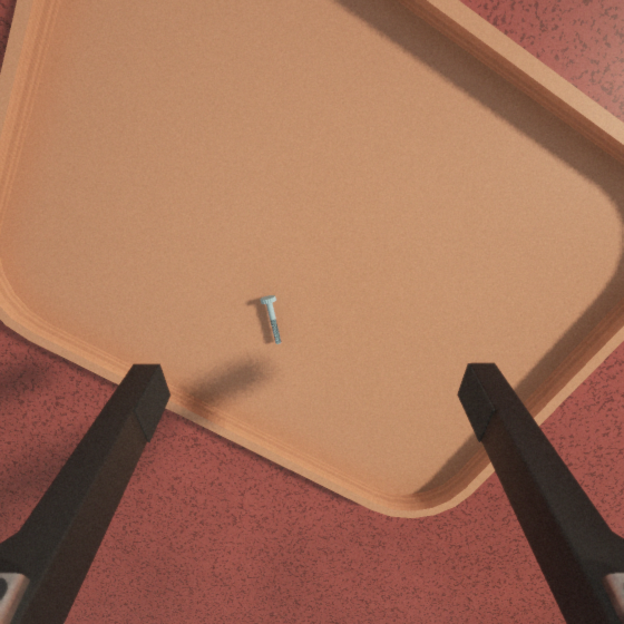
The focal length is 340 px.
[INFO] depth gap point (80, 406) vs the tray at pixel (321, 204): 0.044 meters
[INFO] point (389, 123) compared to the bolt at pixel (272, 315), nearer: Point (389, 123)
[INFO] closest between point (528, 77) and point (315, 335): Point (528, 77)
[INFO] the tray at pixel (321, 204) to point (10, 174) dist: 0.136 meters
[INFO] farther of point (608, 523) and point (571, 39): Point (608, 523)
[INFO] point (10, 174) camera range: 0.149 meters
